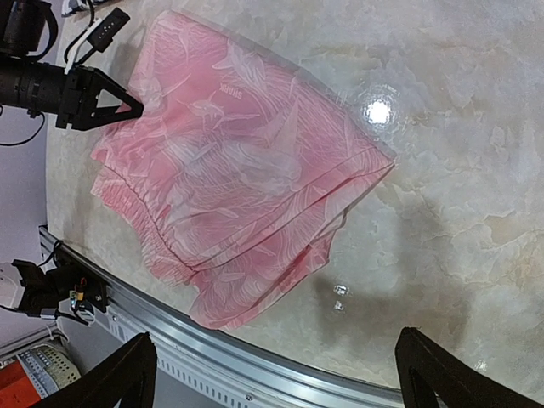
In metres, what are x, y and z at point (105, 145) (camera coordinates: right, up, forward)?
(-0.222, 0.076, 0.336)

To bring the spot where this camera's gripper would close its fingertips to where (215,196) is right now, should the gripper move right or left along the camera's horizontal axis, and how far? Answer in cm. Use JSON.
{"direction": "left", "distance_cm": 5.5}

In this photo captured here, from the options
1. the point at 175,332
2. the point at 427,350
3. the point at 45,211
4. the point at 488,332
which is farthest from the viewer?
the point at 45,211

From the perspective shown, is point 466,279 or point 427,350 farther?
point 466,279

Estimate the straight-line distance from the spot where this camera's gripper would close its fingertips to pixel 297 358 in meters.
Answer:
0.237

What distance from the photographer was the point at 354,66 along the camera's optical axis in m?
0.233

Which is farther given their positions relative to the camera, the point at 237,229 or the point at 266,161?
the point at 237,229

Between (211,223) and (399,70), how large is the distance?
8.88 inches

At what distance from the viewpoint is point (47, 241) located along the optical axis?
538 mm

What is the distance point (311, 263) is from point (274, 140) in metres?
0.119

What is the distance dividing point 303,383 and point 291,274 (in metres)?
0.152

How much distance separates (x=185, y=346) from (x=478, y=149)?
0.425 metres

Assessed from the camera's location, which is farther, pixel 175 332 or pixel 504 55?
pixel 175 332

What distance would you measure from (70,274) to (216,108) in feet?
1.378

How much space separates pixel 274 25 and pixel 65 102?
0.234 meters

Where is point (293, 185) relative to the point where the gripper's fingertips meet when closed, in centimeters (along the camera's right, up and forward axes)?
(1.6, 6.7, 15.5)

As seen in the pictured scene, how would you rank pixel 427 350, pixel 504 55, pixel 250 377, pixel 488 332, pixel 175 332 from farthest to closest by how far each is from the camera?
pixel 175 332, pixel 250 377, pixel 488 332, pixel 504 55, pixel 427 350

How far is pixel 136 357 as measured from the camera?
0.257 feet

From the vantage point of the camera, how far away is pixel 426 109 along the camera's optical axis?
213 millimetres

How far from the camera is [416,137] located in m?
0.220

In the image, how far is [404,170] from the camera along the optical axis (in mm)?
228

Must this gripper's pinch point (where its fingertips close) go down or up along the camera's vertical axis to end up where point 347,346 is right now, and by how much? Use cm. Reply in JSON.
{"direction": "down", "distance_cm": 9.6}

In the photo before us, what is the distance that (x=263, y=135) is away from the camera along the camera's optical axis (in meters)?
0.242

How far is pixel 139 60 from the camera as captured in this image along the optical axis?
29.8 cm

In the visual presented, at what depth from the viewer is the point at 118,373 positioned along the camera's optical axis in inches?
2.61

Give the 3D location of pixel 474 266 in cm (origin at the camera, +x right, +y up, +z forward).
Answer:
(17.8, -5.6, 20.9)

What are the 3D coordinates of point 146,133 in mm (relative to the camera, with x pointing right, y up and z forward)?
(-148, 81, 310)
